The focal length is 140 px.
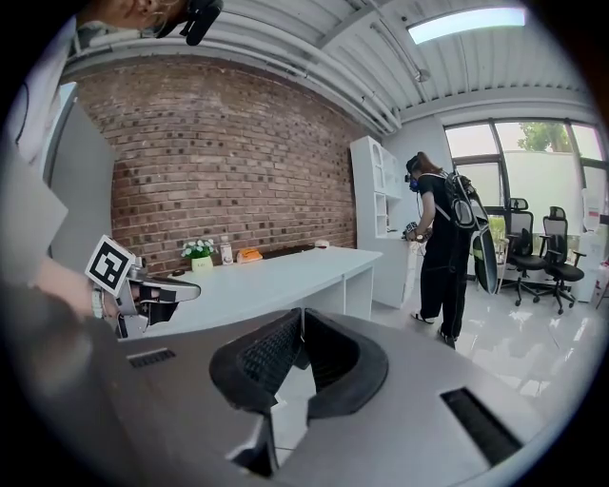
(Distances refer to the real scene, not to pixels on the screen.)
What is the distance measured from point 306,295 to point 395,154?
281.6cm

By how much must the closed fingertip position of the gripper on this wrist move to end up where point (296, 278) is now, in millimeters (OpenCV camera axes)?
(-26, 110, 503)

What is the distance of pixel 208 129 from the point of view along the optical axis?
2.403 feet

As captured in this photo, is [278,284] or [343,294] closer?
[278,284]

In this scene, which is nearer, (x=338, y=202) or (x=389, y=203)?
(x=338, y=202)

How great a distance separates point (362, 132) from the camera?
1.800 meters

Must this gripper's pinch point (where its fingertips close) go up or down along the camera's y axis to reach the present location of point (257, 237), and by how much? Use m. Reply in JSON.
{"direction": "up", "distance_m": 0.078}

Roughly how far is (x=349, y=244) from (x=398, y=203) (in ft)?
4.141

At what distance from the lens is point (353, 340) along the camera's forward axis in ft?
0.207

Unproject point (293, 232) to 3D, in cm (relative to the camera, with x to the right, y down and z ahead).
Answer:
(-8.8, -6.9, 120.6)

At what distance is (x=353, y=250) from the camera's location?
1043 millimetres

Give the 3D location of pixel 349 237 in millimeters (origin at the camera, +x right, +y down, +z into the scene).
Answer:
(548, -41, 1676)

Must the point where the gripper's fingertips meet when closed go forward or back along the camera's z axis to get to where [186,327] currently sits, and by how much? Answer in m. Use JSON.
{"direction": "forward", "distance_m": 0.173}

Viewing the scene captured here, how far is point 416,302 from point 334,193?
1557 millimetres

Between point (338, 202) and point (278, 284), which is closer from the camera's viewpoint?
point (278, 284)

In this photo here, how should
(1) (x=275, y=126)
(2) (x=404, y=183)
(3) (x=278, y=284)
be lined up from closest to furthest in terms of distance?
(3) (x=278, y=284) < (1) (x=275, y=126) < (2) (x=404, y=183)

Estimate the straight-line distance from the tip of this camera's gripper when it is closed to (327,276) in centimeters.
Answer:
52.0

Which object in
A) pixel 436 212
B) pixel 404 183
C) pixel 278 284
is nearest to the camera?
pixel 278 284

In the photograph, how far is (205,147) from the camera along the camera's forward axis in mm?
744

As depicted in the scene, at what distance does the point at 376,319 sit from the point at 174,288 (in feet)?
5.033

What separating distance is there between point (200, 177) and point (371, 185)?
1550mm

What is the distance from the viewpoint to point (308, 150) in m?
1.244

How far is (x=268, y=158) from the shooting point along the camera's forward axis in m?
1.023

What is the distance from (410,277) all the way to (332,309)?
111.0cm

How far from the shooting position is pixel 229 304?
404mm

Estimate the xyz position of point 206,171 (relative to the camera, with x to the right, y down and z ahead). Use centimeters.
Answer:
(-63.5, -44.9, 77.3)

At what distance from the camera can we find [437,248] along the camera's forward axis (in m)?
0.820
